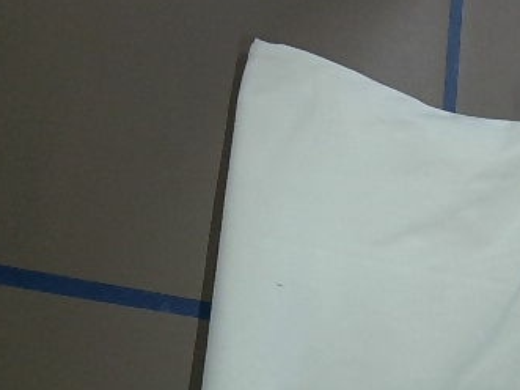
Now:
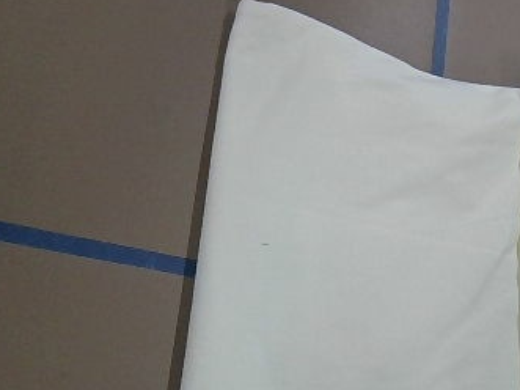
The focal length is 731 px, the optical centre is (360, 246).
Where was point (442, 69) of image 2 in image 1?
[454, 105]
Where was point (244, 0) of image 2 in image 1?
[256, 42]
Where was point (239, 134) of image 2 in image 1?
[253, 175]
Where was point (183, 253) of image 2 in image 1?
[197, 296]
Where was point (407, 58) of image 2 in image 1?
[419, 95]
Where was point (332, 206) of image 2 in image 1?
[346, 245]
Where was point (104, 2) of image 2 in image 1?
[118, 47]
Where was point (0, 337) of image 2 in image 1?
[17, 384]
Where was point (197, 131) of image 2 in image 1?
[211, 172]
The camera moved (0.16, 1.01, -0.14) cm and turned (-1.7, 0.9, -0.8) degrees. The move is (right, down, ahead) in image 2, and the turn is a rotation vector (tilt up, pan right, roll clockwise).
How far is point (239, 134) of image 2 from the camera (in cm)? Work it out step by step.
Match in image 1: (253, 175)
Lens distortion: small
With the camera's turn undone = (253, 175) rotated by (1.7, -0.9, 0.8) degrees = (242, 151)
Parallax in y = 151 − 134 = 17 px
Pixels from centre = 151 − 246 = -95 px
Depth = (focal length × move down − pixels from centre × move ahead) ÷ parallax = (731 × 1.01 − (-95) × (-0.14)) ÷ 17 = (738.31 − 13.3) ÷ 17 = 725.01 ÷ 17 = 42.6 cm
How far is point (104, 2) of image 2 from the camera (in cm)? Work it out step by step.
Match in image 1: (118, 47)
Lens distortion: small
With the camera's turn undone = (118, 47) rotated by (1.7, -0.9, 0.8) degrees = (106, 19)
Parallax in y = 19 − 2 = 17 px
Pixels from centre = 19 − 246 = -227 px
Depth = (focal length × move down − pixels from centre × move ahead) ÷ parallax = (731 × 1.01 − (-227) × (-0.14)) ÷ 17 = (738.31 − 31.78) ÷ 17 = 706.53 ÷ 17 = 41.6 cm
